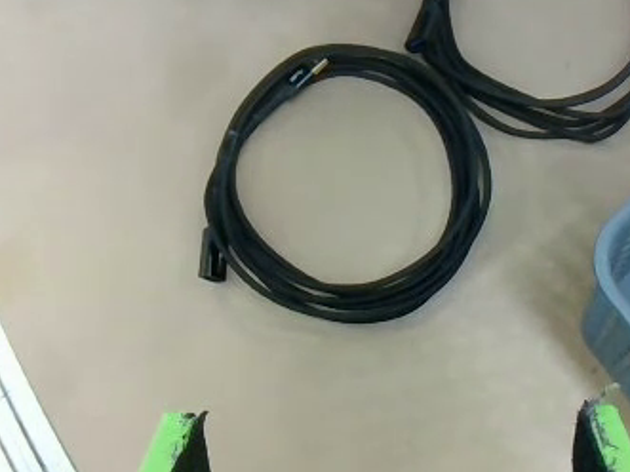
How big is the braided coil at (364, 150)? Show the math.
True size ~ 16.4 cm
Endpoints: (304, 312), (400, 54)
Size in pixels = sqrt((400 - 304)**2 + (312 - 54)**2) = 275 px
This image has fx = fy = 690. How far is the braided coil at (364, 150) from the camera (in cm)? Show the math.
Distance from the camera = focal length * true size / size in pixels = 690 * 16.4 / 275 = 41.1 cm
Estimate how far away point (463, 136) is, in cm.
38.9
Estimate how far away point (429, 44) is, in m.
0.413
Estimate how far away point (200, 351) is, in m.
0.387
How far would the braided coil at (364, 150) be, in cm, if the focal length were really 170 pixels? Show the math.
Distance from the camera = focal length * true size / size in pixels = 170 * 16.4 / 275 = 10.1 cm
